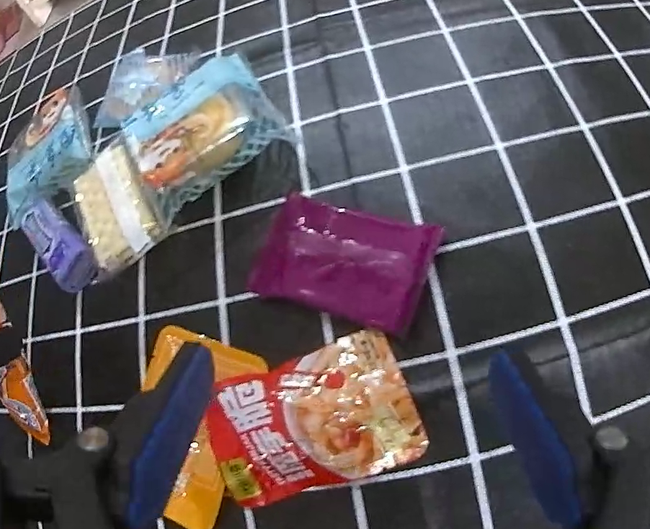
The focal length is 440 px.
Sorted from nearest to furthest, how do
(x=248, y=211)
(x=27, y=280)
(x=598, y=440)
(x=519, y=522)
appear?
(x=598, y=440) < (x=519, y=522) < (x=248, y=211) < (x=27, y=280)

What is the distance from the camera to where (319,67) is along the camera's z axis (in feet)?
0.802

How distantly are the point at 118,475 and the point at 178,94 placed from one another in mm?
204

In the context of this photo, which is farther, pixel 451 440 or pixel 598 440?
pixel 451 440

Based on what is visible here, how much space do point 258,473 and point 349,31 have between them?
251 millimetres

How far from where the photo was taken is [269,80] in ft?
0.823

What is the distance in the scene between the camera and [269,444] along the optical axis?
0.169 metres

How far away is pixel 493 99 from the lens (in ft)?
0.681

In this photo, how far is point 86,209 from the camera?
0.235 metres

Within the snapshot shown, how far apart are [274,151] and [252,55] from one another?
0.086 metres

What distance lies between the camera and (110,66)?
30.9 cm

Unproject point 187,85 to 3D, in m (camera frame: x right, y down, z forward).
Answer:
(-0.077, -0.097, 0.220)

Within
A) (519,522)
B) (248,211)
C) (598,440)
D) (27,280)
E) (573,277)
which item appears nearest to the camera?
(598,440)

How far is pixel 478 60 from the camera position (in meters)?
0.219

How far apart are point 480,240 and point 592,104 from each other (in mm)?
104

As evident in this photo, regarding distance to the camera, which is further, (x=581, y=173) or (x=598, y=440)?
(x=581, y=173)

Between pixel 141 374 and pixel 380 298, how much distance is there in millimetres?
126

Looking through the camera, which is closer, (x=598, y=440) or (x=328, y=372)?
(x=598, y=440)

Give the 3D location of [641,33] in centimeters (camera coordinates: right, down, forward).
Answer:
(20.0, -14.3, 19.7)

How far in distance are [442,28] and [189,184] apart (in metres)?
0.174

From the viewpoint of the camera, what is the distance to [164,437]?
0.081 metres

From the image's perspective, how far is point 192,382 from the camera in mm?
98

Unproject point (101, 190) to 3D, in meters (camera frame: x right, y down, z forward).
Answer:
(-0.133, -0.041, 0.236)
